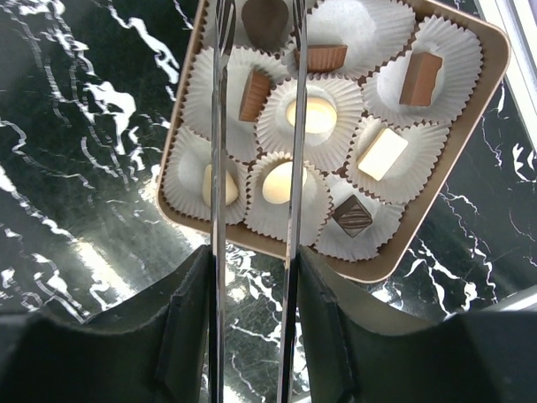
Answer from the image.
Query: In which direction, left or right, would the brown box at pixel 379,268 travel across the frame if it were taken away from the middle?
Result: right
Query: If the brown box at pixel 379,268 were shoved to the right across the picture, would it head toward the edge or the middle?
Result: the edge
